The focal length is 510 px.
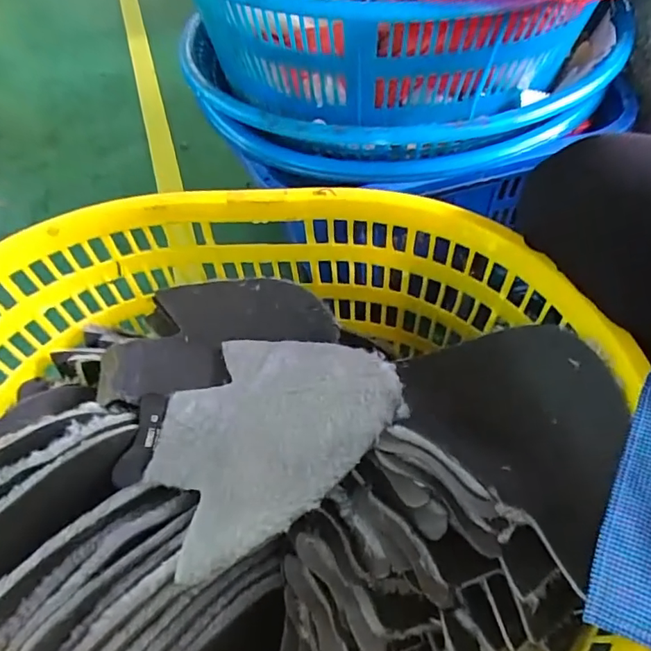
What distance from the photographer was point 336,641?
35.2cm

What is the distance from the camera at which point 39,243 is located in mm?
488

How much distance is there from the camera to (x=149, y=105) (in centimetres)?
101.2

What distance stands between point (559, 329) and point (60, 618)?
0.419 metres

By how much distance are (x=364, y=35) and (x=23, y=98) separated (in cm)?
109.5

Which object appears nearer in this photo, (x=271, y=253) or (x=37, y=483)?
(x=37, y=483)

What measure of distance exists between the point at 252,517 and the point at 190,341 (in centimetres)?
23.1

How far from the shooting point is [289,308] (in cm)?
50.5

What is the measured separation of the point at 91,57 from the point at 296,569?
1234mm

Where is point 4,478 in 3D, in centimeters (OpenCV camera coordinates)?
(-23.3, 11.1, 37.1)

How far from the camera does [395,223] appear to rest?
48.6 cm

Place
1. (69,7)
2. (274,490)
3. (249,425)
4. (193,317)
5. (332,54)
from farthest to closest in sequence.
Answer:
(69,7), (193,317), (332,54), (249,425), (274,490)

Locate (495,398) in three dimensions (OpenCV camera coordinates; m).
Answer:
(0.140, 0.060, 0.420)

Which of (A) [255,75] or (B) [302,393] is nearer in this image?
(B) [302,393]

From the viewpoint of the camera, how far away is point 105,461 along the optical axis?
1.294ft

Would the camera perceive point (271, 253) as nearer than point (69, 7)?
Yes

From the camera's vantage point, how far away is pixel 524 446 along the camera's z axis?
38.3cm

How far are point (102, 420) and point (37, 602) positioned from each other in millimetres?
130

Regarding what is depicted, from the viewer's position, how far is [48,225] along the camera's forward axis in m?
0.485

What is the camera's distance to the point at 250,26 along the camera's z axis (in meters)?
0.486

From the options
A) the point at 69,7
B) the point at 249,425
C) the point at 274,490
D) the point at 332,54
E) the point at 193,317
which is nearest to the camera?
the point at 274,490

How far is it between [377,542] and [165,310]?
0.328m

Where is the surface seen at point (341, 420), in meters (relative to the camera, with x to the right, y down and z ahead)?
(0.011, 0.066, 0.357)
